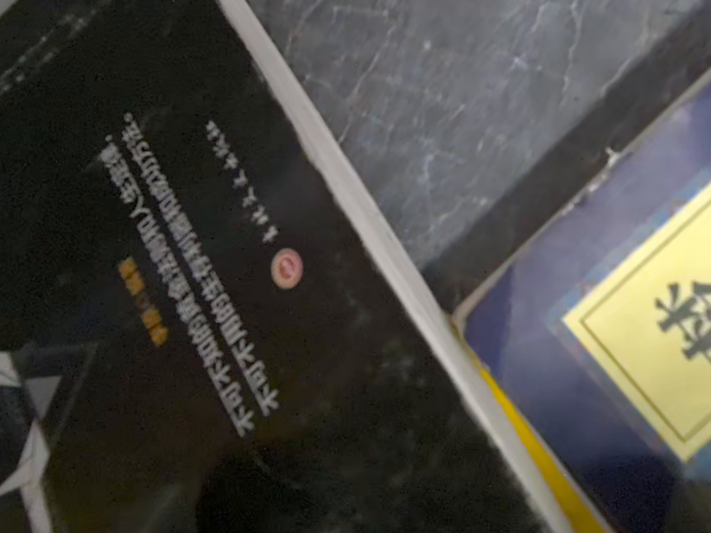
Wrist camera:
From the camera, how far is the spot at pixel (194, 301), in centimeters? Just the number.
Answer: 11.2
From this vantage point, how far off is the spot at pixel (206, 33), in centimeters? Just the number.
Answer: 11.5
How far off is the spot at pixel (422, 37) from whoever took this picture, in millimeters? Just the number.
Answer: 122
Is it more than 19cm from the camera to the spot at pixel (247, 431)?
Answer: No
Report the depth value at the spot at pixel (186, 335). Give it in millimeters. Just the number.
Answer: 112
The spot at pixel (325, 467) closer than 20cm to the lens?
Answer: Yes
